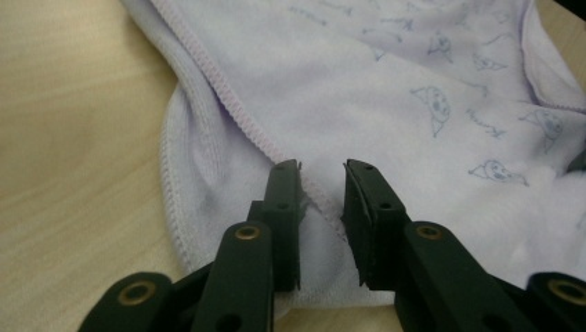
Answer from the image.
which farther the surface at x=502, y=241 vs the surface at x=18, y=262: The surface at x=502, y=241.
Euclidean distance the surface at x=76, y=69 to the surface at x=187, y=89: 2.4 inches.
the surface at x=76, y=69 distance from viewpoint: 5.2 inches.
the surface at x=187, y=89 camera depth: 4.4 inches.
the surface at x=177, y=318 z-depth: 2.4 inches.
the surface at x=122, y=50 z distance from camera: 5.7 inches.
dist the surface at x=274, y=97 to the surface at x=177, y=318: 3.8 inches.
